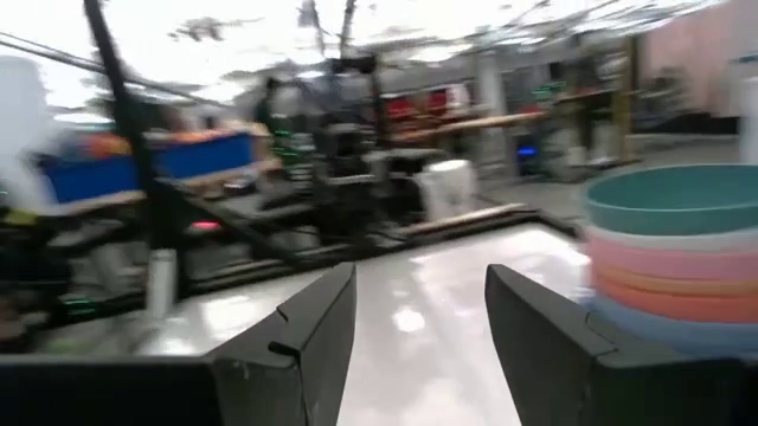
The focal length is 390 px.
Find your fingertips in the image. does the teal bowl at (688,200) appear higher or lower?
higher
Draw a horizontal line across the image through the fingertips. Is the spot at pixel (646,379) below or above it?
below
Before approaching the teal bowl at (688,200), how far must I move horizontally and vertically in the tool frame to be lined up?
272 millimeters to the right and 56 millimeters down
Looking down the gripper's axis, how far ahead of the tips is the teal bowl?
240 millimeters
